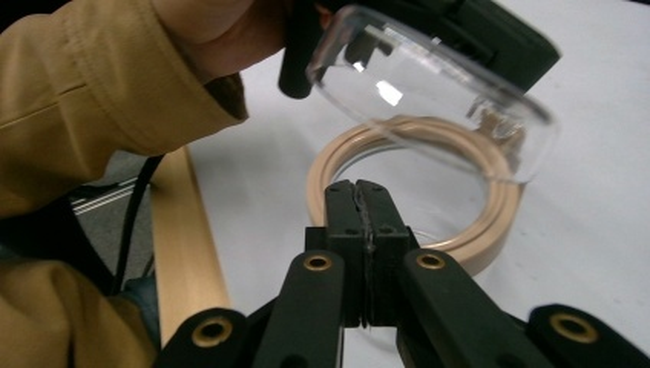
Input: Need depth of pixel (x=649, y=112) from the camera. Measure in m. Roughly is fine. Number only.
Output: 0.26
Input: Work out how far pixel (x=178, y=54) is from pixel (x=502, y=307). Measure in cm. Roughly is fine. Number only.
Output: 22
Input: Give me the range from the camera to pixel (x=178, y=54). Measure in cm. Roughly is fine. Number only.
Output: 18
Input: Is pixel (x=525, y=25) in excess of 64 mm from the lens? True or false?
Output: true
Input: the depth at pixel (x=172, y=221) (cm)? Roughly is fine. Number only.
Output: 26
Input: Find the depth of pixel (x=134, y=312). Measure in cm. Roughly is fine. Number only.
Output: 30
